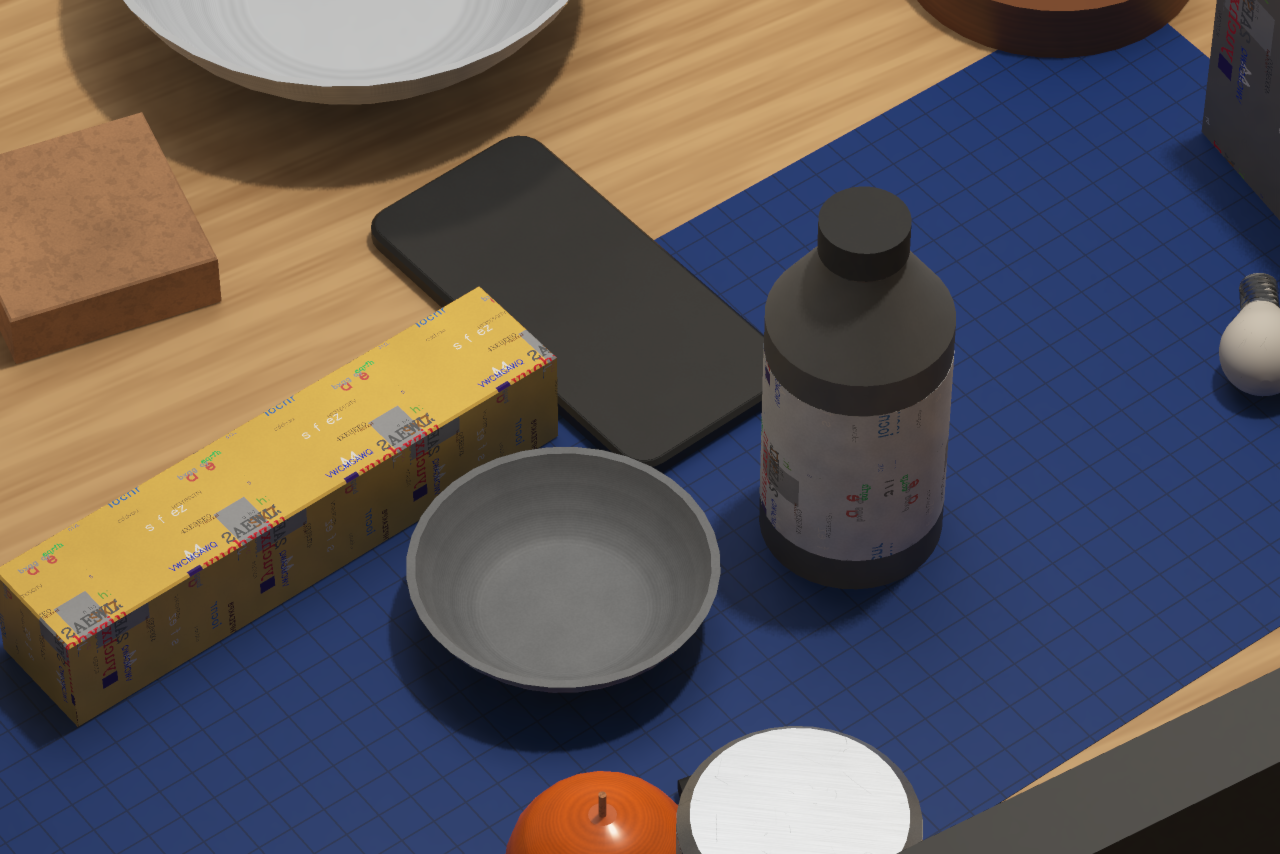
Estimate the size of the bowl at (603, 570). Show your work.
Real size: about 10.4 cm
Endpoints: (406, 570), (719, 570)
Size in pixels = 719 - 406 = 313 px
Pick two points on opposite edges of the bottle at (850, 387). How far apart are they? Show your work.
Real size: about 6.2 cm
Endpoints: (763, 384), (951, 391)
Size in pixels = sqrt((951 - 763)^2 + (391 - 384)^2) = 188 px
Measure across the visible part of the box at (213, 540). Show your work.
Real size: about 20.8 cm
Endpoints: (16, 660), (539, 343)
Size in pixels = sqrt((539 - 16)^2 + (660 - 343)^2) = 612 px
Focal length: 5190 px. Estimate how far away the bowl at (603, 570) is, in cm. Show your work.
Distance from the camera = focal length * real size / size in pixels = 5190 * 10.4 / 313 = 172.4 cm
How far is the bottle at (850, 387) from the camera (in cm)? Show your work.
Distance from the camera = focal length * real size / size in pixels = 5190 * 6.2 / 188 = 171.2 cm
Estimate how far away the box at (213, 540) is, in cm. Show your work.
Distance from the camera = focal length * real size / size in pixels = 5190 * 20.8 / 612 = 176.4 cm
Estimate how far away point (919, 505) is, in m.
1.736
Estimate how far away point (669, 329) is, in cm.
182.4
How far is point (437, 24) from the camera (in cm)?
193.2
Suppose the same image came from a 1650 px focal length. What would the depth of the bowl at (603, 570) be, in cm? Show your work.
Distance from the camera = focal length * real size / size in pixels = 1650 * 10.4 / 313 = 54.8 cm
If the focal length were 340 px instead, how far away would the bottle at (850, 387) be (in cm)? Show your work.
Distance from the camera = focal length * real size / size in pixels = 340 * 6.2 / 188 = 11.2 cm
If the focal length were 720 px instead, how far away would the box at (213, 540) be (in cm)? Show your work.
Distance from the camera = focal length * real size / size in pixels = 720 * 20.8 / 612 = 24.5 cm
